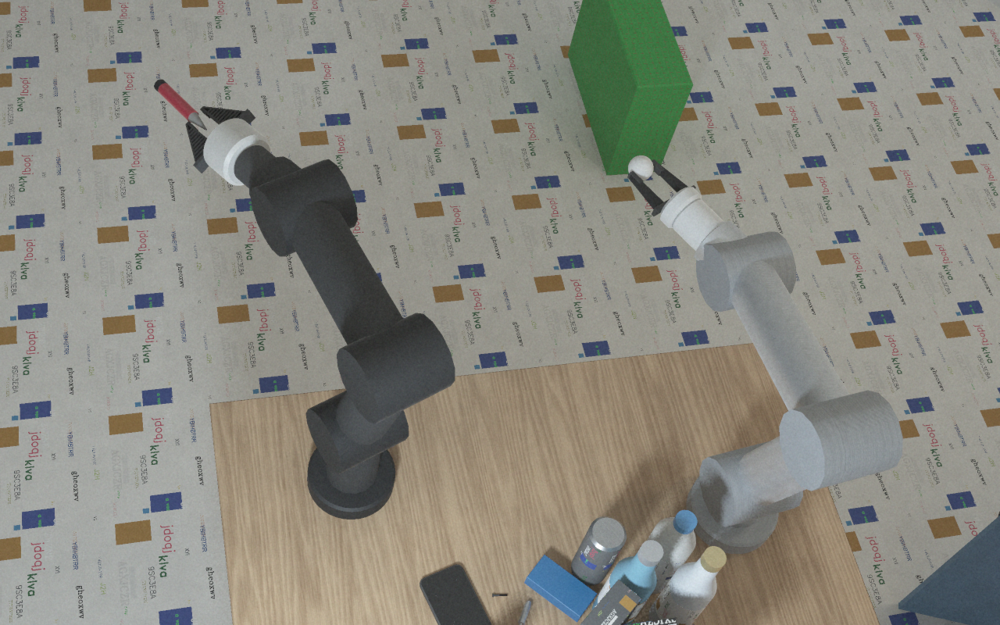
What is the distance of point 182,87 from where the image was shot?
343.1 cm

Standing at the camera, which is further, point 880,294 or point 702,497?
point 880,294

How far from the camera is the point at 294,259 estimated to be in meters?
3.183

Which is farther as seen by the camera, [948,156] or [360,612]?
[948,156]

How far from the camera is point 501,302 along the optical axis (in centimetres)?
320.6

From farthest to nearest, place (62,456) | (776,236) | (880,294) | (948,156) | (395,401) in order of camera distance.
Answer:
1. (948,156)
2. (880,294)
3. (62,456)
4. (776,236)
5. (395,401)

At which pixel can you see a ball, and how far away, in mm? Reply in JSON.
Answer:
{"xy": [641, 166], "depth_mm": 1981}

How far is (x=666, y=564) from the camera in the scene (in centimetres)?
176.4

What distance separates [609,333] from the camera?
3205 millimetres

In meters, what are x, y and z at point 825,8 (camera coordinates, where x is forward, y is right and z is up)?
(4.000, 1.022, 0.956)

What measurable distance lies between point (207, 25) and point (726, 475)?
234.4 centimetres

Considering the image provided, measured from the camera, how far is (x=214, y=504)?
2800 millimetres

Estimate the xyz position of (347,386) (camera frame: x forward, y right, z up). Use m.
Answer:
(1.520, -0.182, -0.088)

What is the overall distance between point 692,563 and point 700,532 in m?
0.201

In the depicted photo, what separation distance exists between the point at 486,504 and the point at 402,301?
1327mm

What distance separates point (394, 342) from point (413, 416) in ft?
1.643

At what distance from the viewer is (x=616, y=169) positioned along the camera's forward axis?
3469mm

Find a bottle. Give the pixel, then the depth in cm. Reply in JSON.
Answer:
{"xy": [689, 589], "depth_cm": 169.7}

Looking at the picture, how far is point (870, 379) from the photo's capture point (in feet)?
10.657
